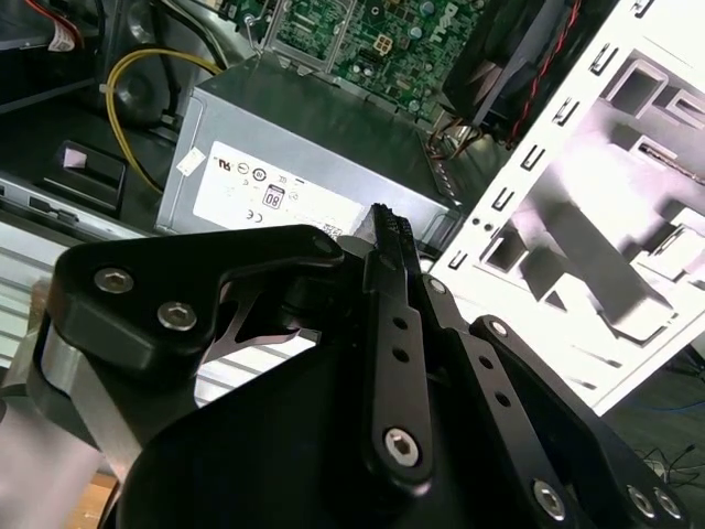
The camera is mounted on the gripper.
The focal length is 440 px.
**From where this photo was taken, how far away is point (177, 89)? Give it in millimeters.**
339 mm

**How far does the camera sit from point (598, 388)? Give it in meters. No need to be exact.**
0.51 m

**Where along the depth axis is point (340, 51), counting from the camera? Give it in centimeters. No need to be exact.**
31 cm

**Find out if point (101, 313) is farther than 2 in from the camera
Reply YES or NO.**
YES

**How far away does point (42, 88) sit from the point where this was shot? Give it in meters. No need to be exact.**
0.27 m

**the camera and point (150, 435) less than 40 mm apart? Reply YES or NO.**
NO

